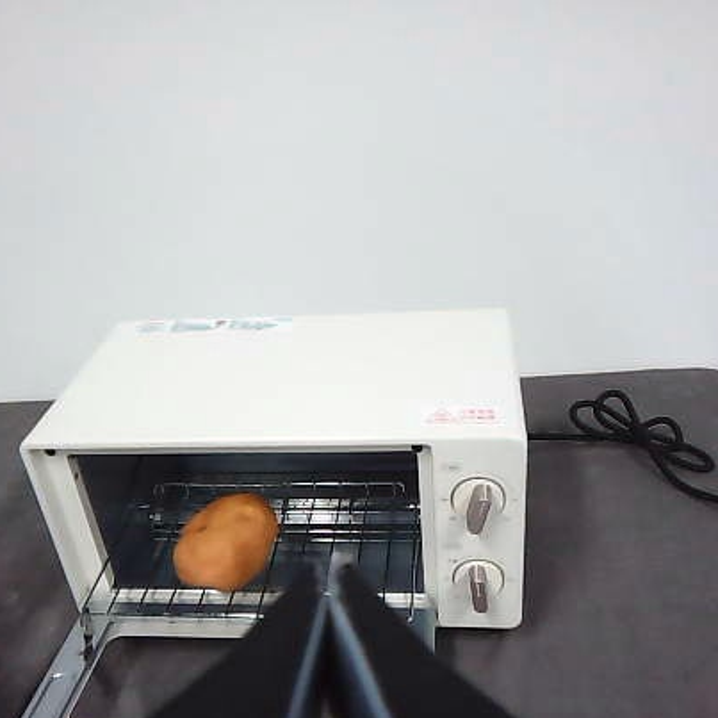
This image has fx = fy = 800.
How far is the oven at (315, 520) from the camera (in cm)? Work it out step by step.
Real size ≈ 36.3 cm
Opposite edges: (48, 529), (527, 514)
Apparent size = √((527 − 48)² + (529 − 514)²) = 479 px
Depth = focal length × real size / apparent size = 800 × 36.3 / 479 = 60.6 cm
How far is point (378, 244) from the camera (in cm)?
93.2
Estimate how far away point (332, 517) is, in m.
0.742
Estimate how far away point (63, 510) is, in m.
0.614
